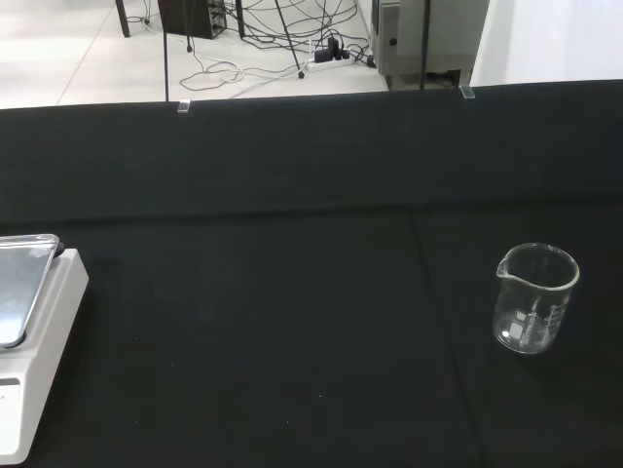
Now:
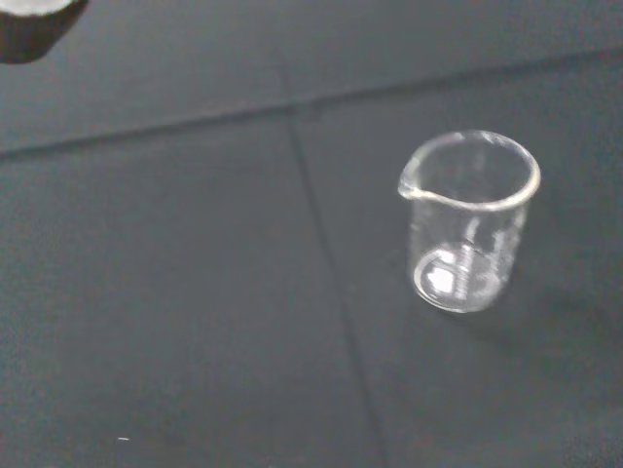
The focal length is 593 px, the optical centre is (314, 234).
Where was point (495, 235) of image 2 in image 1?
[552, 307]
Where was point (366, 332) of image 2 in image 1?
[463, 358]
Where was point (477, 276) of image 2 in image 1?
[538, 331]
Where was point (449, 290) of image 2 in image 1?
[519, 337]
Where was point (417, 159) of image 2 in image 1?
[508, 255]
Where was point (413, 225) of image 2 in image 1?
[500, 295]
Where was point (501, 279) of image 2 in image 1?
[552, 336]
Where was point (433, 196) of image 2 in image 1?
[516, 278]
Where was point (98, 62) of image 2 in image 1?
[277, 159]
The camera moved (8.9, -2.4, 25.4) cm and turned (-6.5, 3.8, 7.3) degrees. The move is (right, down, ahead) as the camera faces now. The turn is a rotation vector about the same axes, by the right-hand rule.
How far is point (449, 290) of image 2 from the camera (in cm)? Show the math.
Same point in image 1: (519, 337)
Lens distortion: small
Corrected for the turn = (519, 337) rotated by (6.5, -3.8, -7.3) degrees = (481, 244)
Parallax in y = 244 - 290 = -46 px
Pixels from centre = 244 - 234 = 10 px
Depth = (focal length × move down - pixels from centre × move ahead) / parallax = (593 × (-2.4) - 10 × 25.4) / (-46) = (-1423.2 - 254) / (-46) = -1677.2 / (-46) = 36.5 cm
